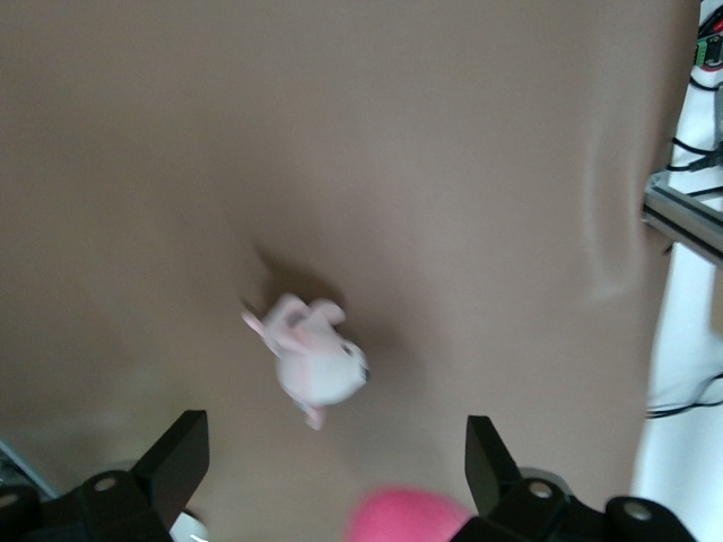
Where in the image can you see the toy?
[407,518]

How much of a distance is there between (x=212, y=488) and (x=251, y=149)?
2.338 feet

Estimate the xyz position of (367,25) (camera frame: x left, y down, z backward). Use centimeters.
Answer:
(-0.3, -27.4, -47.6)

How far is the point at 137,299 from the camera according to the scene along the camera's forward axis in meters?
0.653

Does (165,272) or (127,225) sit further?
(165,272)

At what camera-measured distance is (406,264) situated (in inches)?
25.11

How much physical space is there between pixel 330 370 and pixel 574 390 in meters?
0.452

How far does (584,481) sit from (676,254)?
0.556 metres

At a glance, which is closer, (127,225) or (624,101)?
(624,101)

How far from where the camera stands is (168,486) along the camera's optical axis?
0.121m

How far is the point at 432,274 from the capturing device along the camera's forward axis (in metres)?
0.649

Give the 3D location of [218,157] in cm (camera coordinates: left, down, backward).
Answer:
(18.3, -14.8, -54.6)

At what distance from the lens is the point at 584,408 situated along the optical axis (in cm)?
81.2

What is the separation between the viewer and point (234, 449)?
2.745 feet

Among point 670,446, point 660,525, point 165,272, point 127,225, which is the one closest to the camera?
point 660,525

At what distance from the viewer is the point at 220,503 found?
0.922 metres

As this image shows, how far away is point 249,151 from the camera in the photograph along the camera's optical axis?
54.4cm

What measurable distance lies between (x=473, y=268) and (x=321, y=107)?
311 millimetres
